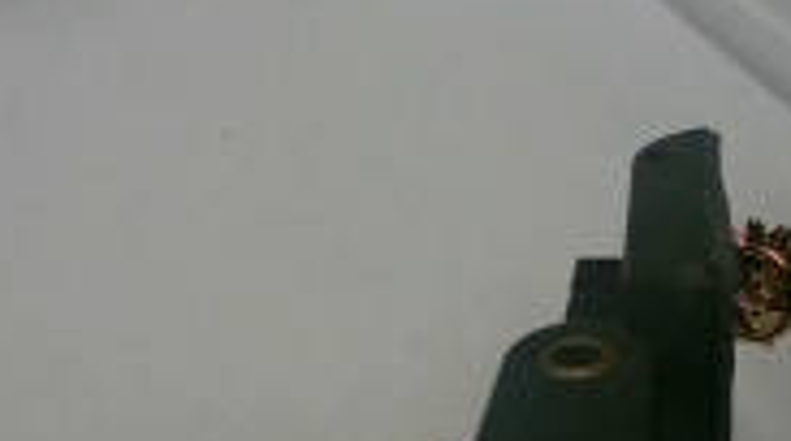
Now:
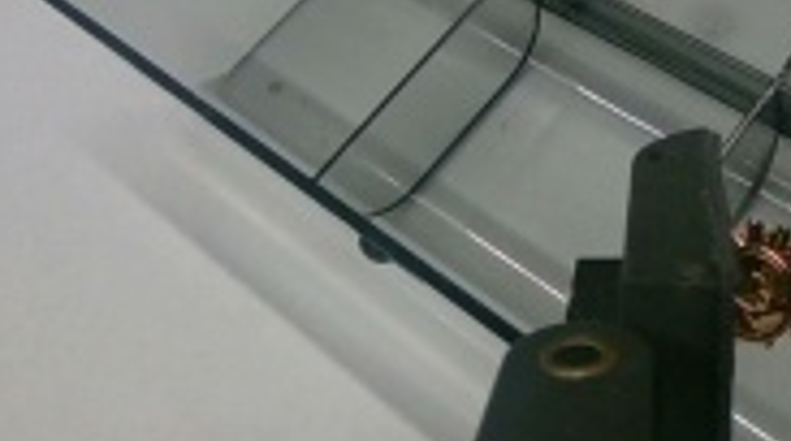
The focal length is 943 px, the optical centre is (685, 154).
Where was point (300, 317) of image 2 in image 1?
[790, 101]
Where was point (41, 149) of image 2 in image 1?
out of view
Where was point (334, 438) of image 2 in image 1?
out of view
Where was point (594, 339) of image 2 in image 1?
on the gripper
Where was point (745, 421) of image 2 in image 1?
out of view
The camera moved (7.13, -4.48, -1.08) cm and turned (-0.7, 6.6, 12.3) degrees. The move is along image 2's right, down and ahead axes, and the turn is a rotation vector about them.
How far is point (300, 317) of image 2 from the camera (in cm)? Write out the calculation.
In image 1: (790, 101)
Lens distortion: small
Without the rotation = (790, 101) rotated by (0.7, -6.6, -12.3) degrees = (667, 80)
Parallax in x = 667 - 300 = 367 px
Pixels from centre = 667 - 685 = -18 px
Depth = (focal length · move right - pixels from centre · move ahead) / parallax = (943 · 7.13 - (-18) · (-1.08)) / 367 = (6723.59 - 19.44) / 367 = 6704.15 / 367 = 18.3 cm
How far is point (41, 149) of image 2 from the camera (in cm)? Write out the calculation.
In image 1: out of view, so can't triangulate
Estimated depth ≈ 21.1 cm
